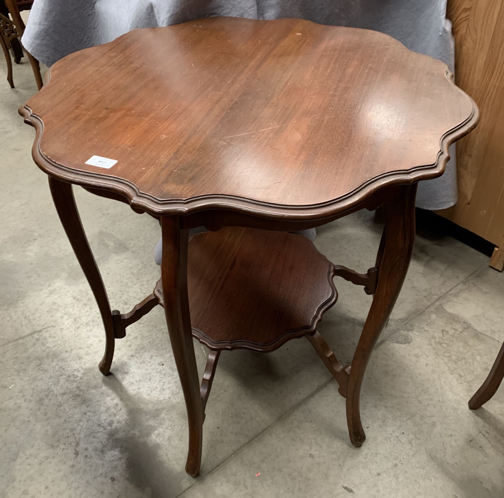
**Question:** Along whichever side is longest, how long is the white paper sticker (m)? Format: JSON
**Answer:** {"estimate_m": 0.04}

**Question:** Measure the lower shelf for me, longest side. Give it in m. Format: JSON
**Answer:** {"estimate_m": 0.36}

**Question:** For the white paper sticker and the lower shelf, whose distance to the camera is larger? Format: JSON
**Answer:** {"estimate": "lower shelf"}

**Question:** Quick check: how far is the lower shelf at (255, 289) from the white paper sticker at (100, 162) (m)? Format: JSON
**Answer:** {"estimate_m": 0.53}

